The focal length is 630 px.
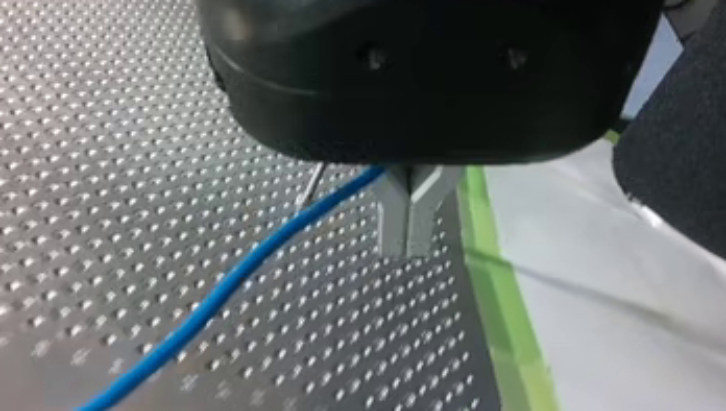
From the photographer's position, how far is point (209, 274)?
42.8cm

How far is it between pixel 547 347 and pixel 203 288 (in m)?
0.283

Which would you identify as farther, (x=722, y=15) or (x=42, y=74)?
(x=722, y=15)

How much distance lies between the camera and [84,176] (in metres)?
0.450

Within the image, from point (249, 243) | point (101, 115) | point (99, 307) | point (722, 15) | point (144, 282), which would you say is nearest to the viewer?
point (99, 307)

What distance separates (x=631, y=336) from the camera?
1.922 feet

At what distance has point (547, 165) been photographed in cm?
82.5

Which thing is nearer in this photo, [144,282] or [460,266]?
[144,282]

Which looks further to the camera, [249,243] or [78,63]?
[78,63]

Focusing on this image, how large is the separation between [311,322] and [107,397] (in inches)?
5.63

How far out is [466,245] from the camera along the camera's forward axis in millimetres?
583

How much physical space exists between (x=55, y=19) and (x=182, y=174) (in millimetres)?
228

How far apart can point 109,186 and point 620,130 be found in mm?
831

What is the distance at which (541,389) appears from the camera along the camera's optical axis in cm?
47.7

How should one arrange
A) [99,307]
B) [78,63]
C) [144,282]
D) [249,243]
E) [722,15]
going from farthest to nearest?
[722,15] → [78,63] → [249,243] → [144,282] → [99,307]

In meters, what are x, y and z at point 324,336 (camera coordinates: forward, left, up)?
(0.425, 0.026, -0.088)

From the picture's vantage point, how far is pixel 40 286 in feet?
1.201

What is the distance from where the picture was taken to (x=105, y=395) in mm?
329

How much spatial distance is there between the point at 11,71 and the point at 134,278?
231mm

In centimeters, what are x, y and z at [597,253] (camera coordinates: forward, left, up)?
(69.4, -25.6, -5.2)

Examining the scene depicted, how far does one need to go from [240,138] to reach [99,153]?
0.128 m

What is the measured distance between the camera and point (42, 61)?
1.754ft

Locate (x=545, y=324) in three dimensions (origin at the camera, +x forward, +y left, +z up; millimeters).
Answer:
(542, -156, -101)
